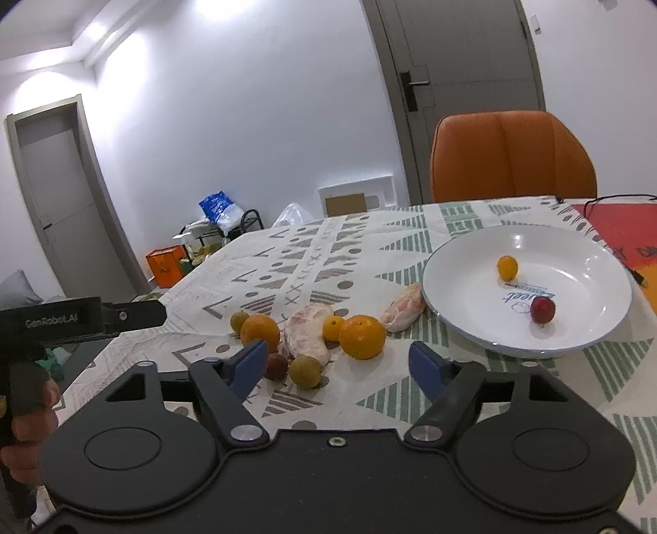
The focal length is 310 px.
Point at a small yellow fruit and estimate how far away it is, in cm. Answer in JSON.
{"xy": [507, 267], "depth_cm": 28.0}
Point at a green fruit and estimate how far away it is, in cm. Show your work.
Location: (304, 371)
Edge pixels: (288, 368), (321, 376)
Size in pixels = √((321 - 288)² + (376 - 368)²) = 34 px
True size ≈ 2.8 cm
Depth = focal length × true size / size in pixels = 310 × 2.8 / 34 = 25.5 cm
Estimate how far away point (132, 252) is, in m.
2.350
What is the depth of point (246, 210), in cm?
203.8
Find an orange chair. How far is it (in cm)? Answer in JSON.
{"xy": [511, 158], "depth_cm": 68.5}
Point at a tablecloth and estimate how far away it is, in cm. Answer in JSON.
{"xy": [411, 394], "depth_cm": 20.9}
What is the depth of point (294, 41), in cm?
139.9
